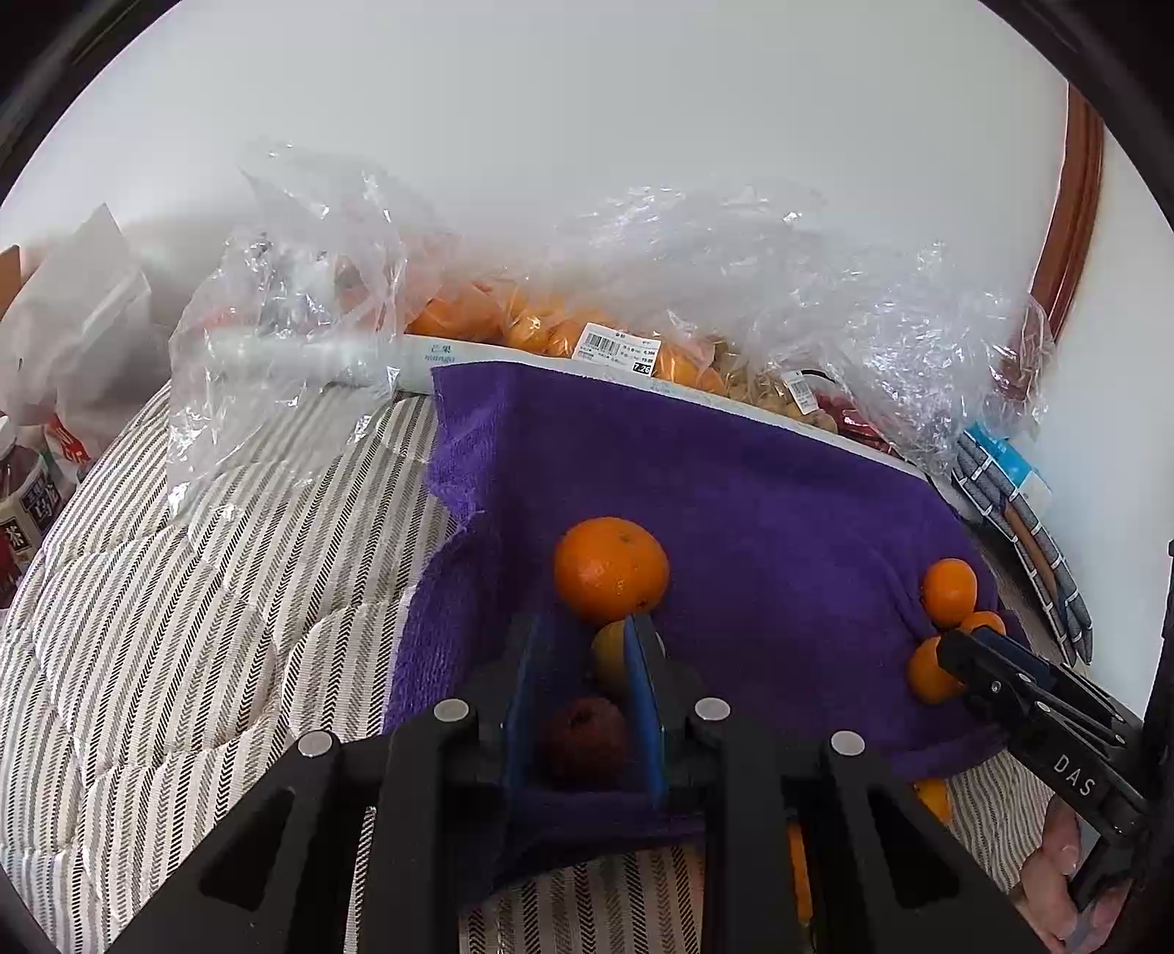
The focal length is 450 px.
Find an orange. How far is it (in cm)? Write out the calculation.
Location: (611, 569)
Edges: (555, 588), (662, 547)
Size in pixels = √((662 − 555)² + (588 − 547)²) = 115 px
Real size ≈ 4.1 cm
Depth = focal length × real size ÷ size in pixels = 450 × 4.1 ÷ 115 = 16.0 cm
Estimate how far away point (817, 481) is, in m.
0.27
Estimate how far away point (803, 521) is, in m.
0.25
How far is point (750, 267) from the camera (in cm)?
32.7
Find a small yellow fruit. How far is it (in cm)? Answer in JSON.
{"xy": [610, 657], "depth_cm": 13.8}
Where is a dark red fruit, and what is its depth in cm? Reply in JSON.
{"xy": [585, 738], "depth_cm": 11.2}
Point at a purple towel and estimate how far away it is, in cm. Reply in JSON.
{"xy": [734, 500], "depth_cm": 24.5}
